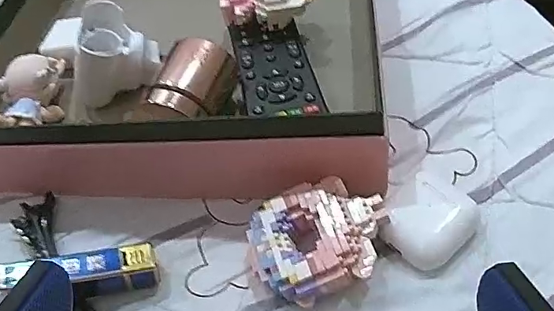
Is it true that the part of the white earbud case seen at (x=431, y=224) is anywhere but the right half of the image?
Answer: no
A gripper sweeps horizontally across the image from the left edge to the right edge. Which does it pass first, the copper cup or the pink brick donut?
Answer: the copper cup
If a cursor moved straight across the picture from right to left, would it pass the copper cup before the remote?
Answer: no
